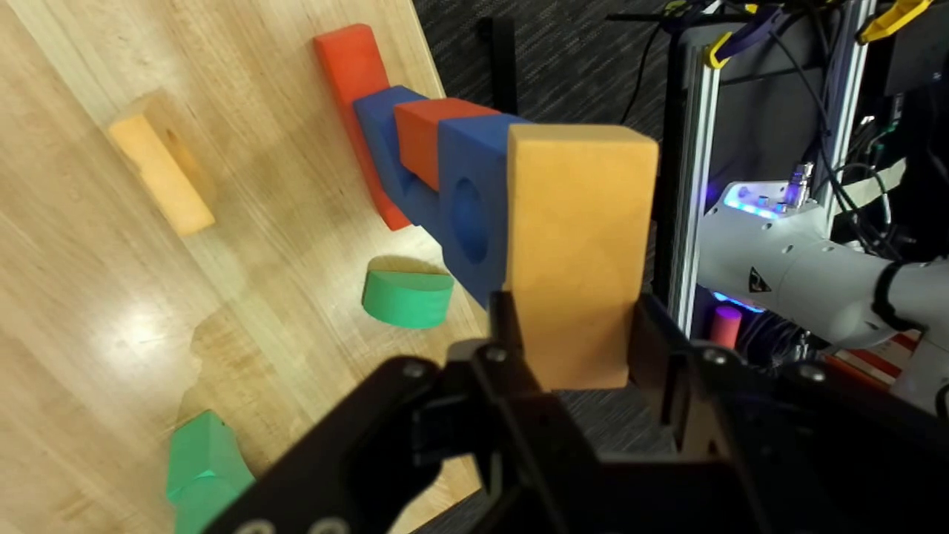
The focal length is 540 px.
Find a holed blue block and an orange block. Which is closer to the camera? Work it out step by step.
Holed blue block: at (472, 136), depth ≈ 22.3 cm
Orange block: at (420, 113), depth ≈ 28.6 cm
Comparison: 22.3 < 28.6
Closer: holed blue block
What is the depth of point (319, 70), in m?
0.405
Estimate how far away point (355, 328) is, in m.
0.507
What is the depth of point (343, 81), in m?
0.378
